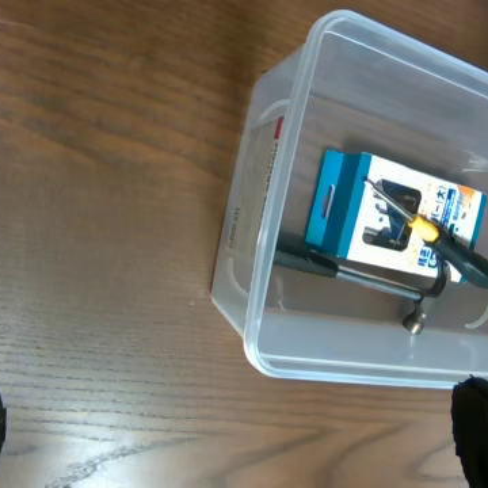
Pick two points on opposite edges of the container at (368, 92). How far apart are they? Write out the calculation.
True size: about 18.5 cm
Opposite edges: (403, 386), (474, 68)
Size in the image = sqrt((474 - 403)^2 + (386 - 68)^2) = 326 px
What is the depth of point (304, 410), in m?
0.350
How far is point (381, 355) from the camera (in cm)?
28.1
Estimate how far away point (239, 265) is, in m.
0.260
